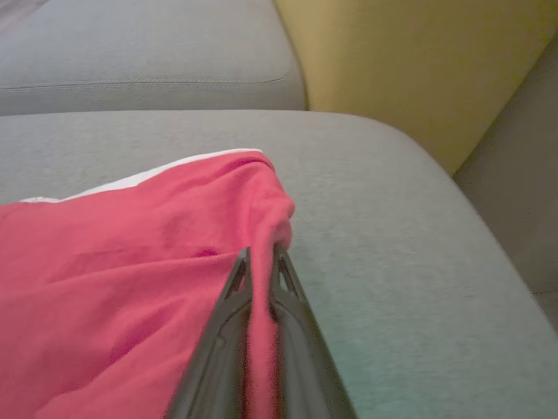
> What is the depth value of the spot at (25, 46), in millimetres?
465 mm or so.
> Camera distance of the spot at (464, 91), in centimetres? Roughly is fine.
Around 44 cm.
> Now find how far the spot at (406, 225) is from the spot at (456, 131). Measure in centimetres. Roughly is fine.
Just about 35 cm.
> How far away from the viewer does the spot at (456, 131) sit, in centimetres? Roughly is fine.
It's roughly 49 cm from the lens.
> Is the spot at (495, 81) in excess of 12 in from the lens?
yes
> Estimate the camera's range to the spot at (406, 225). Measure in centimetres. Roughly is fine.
I'd say 23 cm.
